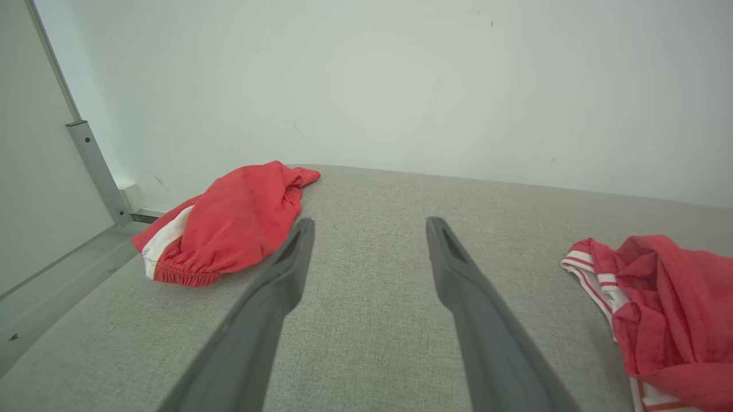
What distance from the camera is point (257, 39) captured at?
23.03 inches

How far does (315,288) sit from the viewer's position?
24.6 centimetres

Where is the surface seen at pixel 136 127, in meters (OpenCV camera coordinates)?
(-0.641, -0.204, 0.761)

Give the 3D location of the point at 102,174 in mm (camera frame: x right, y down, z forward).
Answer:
(-735, -70, 753)

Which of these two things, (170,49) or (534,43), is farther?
(170,49)

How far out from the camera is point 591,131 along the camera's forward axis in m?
0.54

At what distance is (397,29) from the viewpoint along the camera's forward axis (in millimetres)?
524

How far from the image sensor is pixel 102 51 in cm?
67.5

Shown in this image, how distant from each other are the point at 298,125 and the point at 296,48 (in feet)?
0.53

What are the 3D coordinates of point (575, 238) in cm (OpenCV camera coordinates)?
(23.2, 4.3, 30.1)

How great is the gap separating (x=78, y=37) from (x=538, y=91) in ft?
3.62

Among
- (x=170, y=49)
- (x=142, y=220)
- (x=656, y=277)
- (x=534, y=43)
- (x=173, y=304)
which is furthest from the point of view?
(x=142, y=220)

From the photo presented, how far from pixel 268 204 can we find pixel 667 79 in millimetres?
719

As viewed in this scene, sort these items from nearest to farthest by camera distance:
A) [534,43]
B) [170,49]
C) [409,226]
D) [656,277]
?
[656,277], [409,226], [534,43], [170,49]

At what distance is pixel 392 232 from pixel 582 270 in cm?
18.2

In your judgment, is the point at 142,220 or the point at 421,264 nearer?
the point at 421,264

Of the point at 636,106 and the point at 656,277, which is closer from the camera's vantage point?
the point at 656,277

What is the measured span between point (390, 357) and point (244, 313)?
163 mm

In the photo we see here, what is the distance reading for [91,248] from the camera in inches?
30.04

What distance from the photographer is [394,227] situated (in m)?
0.32

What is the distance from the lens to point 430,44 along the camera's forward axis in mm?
524

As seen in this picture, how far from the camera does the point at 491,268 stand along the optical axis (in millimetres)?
260

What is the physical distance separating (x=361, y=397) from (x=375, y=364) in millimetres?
23
